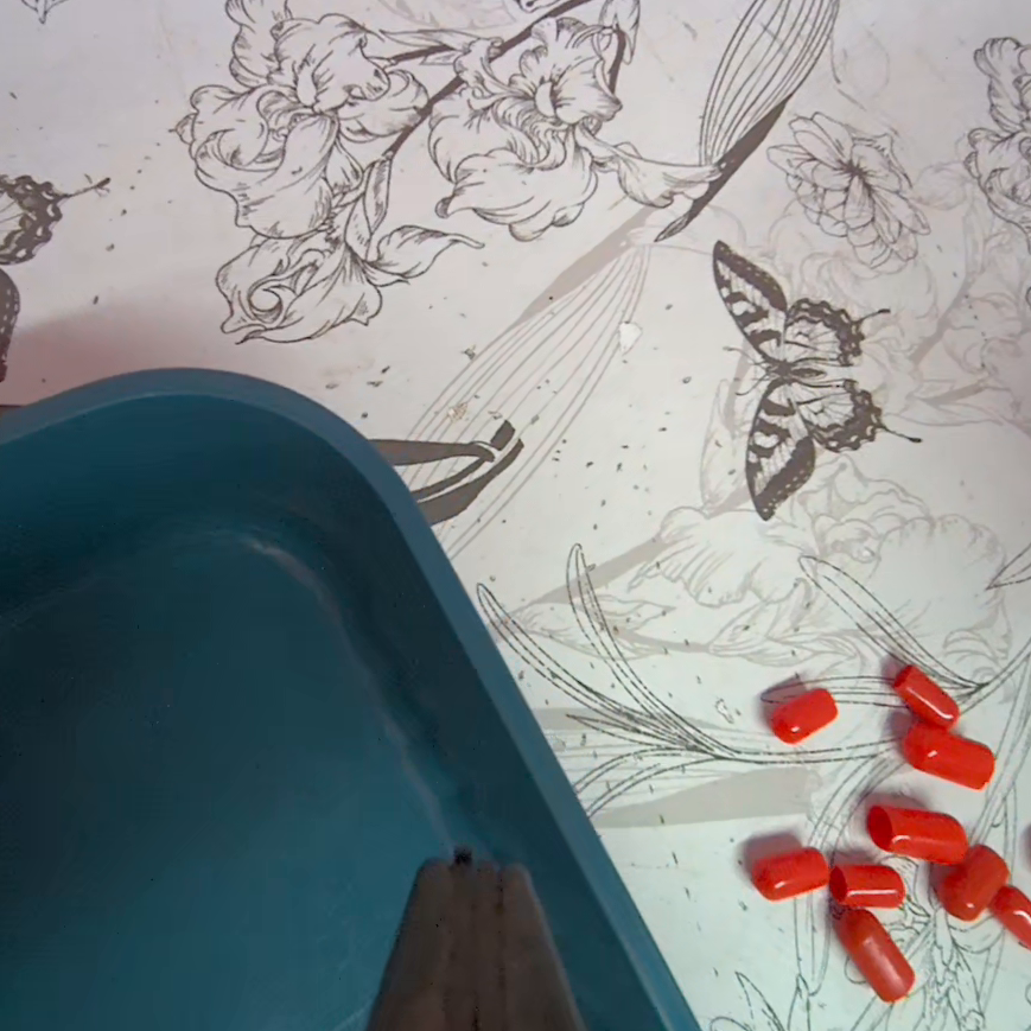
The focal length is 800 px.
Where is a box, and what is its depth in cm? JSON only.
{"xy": [160, 780], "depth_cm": 18.9}
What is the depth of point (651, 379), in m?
0.253
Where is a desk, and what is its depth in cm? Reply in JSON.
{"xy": [608, 131], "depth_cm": 28.4}
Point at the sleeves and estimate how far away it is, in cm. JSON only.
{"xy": [916, 831], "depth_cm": 20.9}
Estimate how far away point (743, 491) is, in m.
0.245
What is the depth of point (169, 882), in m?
0.182
